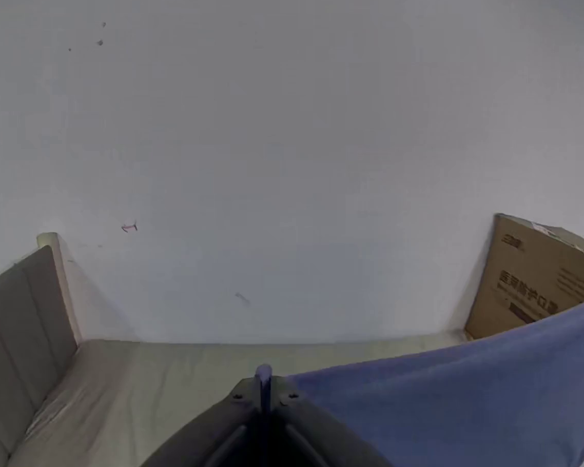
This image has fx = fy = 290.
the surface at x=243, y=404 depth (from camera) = 0.084 metres
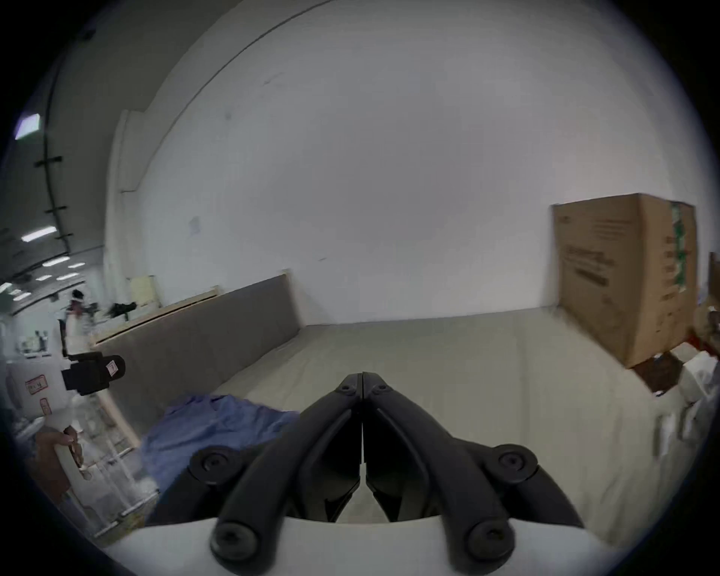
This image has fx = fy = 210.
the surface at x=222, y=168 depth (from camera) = 1.280 metres
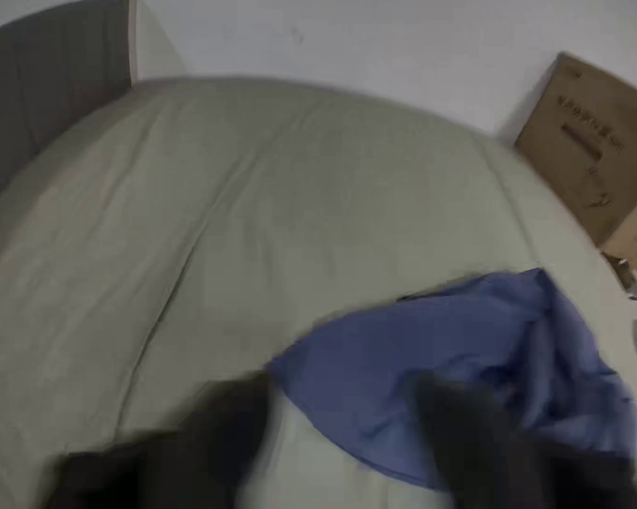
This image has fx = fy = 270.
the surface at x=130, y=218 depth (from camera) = 0.265 metres
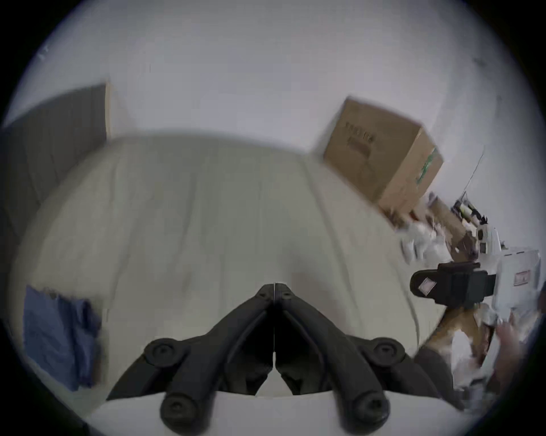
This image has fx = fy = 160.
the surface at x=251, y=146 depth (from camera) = 0.819 metres
